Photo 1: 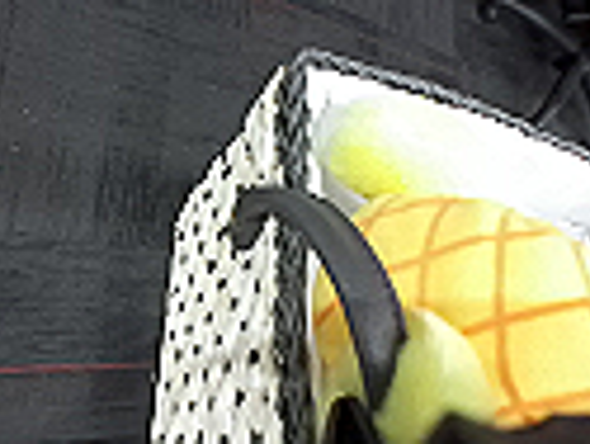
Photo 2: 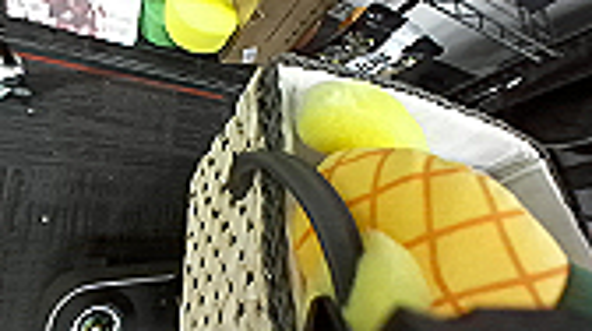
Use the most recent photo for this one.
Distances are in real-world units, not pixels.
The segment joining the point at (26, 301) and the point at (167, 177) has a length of 36 centimetres.
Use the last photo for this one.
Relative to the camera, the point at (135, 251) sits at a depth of 71 centimetres.
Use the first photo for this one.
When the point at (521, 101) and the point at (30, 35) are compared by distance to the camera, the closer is the point at (30, 35).
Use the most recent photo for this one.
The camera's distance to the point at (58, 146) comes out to 67 centimetres.
